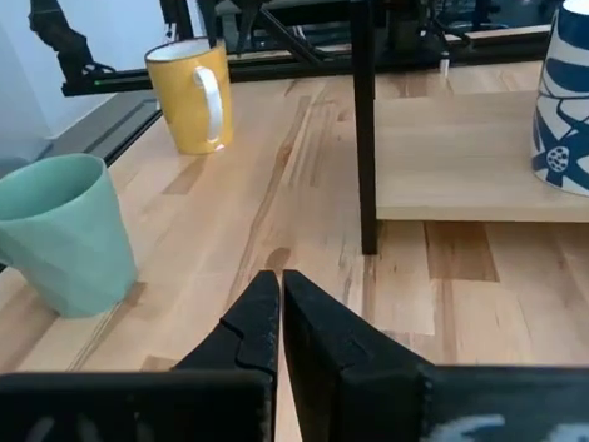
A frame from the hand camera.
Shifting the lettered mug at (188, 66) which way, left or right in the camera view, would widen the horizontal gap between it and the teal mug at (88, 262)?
right
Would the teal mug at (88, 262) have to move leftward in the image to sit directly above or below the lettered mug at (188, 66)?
no
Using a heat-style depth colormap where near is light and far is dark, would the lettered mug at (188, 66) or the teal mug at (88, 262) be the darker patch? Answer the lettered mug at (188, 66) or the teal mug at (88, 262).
the lettered mug
